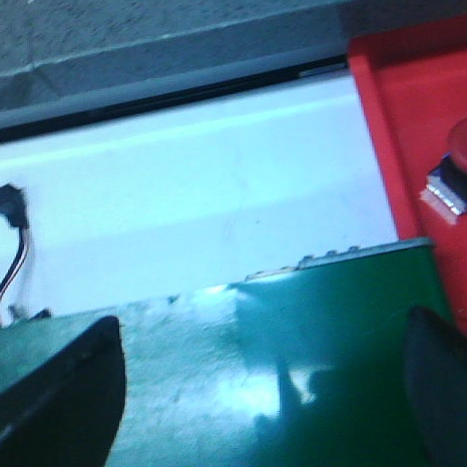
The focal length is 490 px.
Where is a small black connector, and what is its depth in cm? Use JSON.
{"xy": [8, 200], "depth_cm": 40.1}
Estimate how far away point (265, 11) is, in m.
0.324
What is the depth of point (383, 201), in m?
0.367
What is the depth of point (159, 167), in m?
0.406
